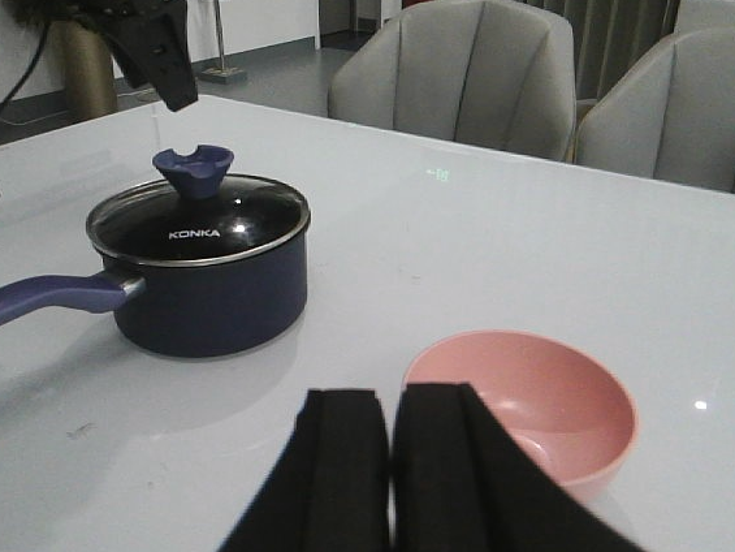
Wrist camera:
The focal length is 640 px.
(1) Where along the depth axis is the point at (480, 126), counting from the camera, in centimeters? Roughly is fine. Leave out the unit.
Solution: 124
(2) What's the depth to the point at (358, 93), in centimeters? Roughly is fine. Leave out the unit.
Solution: 126
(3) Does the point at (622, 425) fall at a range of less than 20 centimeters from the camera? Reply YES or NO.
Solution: NO
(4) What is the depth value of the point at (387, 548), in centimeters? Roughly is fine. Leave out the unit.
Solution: 8
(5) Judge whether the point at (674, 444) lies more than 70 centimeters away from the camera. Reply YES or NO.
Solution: NO
